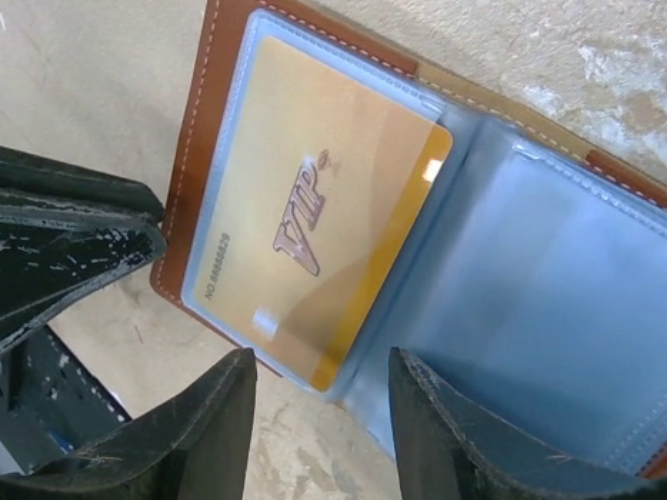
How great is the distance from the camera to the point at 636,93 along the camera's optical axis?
0.377ft

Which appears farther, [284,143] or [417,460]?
[284,143]

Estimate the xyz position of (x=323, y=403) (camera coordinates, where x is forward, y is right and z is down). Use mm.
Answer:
(186, -3, 52)

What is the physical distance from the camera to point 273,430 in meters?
0.20

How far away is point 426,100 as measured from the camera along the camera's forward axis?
0.12 meters

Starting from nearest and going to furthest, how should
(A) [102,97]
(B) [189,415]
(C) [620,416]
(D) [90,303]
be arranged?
(B) [189,415], (C) [620,416], (A) [102,97], (D) [90,303]

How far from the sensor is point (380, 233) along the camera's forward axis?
0.456 ft

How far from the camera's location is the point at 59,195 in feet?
0.46

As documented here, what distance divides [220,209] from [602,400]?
4.31 inches

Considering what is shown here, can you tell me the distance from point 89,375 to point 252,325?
6.38 inches

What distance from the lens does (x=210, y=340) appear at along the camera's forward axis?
0.22m

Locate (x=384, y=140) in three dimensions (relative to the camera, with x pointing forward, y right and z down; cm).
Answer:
(13.2, 1.2, -2.5)

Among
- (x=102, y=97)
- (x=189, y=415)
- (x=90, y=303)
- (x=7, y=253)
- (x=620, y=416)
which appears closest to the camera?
(x=189, y=415)

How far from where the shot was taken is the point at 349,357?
0.514 ft

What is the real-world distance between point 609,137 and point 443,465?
7.9 cm

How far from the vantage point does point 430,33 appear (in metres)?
0.14

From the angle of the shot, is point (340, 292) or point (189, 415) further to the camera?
point (340, 292)

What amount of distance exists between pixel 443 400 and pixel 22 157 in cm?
11.6

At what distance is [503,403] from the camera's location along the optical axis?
13.0 cm

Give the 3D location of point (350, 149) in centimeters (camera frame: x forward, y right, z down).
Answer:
(13.7, 0.4, -2.4)

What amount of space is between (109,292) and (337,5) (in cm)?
16.9

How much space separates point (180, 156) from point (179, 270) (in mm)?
37

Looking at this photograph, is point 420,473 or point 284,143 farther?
point 284,143
